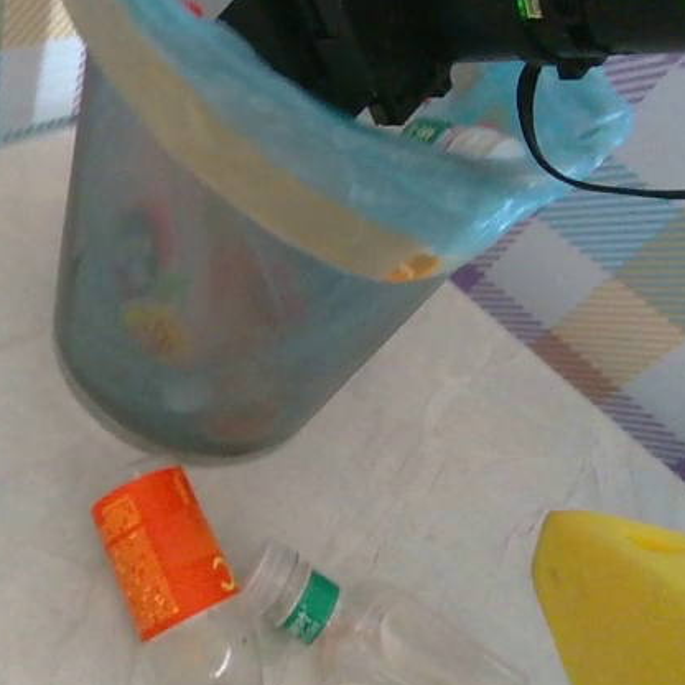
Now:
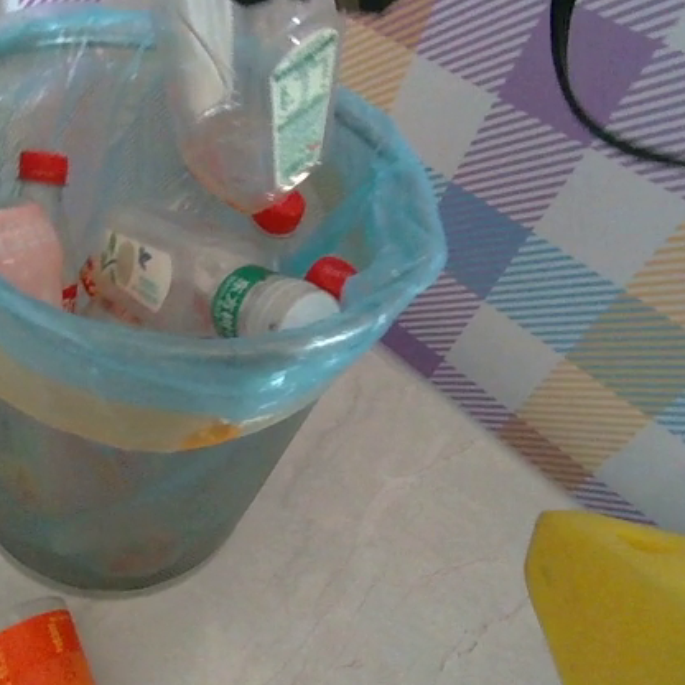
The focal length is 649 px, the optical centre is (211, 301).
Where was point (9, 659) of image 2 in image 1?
[139, 507]
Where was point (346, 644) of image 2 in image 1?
[422, 520]
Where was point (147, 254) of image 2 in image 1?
hidden
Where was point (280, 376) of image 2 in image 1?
[509, 201]
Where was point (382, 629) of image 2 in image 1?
[452, 509]
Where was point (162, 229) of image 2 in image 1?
hidden
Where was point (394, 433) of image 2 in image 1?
[448, 337]
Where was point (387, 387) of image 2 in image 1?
[439, 295]
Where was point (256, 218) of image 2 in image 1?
hidden
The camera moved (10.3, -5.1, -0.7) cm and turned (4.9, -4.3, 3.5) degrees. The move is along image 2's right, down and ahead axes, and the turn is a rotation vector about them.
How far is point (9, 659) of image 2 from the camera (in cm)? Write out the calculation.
In image 1: (139, 507)
Lens distortion: small
Without the rotation = (139, 507) rotated by (-4.9, 4.3, -3.5) degrees = (201, 571)
Parallax in x = 201 - 9 = 192 px
Pixels from centre = 201 - 211 = -10 px
Depth = (focal length * move right - pixels from centre * move ahead) / parallax = (649 * 10.3 - (-10) * (-0.7)) / 192 = (6684.7 - 7) / 192 = 6677.7 / 192 = 34.8 cm
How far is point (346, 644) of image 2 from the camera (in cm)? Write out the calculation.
In image 1: (422, 520)
Lens distortion: small
Without the rotation = (422, 520) rotated by (-4.9, 4.3, -3.5) degrees = (501, 575)
Parallax in x = 501 - 346 = 155 px
Pixels from centre = 501 - 211 = 290 px
Depth = (focal length * move right - pixels from centre * move ahead) / parallax = (649 * 10.3 - 290 * (-0.7)) / 155 = (6684.7 - (-203)) / 155 = 6887.7 / 155 = 44.4 cm
